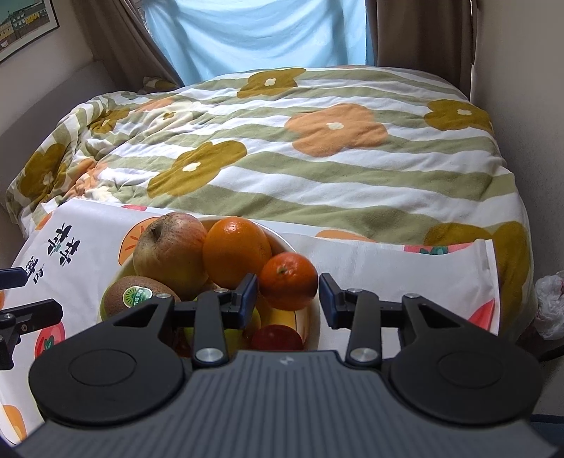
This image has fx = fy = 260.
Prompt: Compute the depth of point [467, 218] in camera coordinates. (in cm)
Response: 41.4 cm

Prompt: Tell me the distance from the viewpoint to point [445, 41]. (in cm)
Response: 82.7 cm

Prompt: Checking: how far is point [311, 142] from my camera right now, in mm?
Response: 657 mm

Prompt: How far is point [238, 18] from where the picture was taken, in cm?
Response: 112.5 cm

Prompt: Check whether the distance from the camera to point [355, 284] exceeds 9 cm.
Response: yes

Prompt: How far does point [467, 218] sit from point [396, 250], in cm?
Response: 31.6 cm

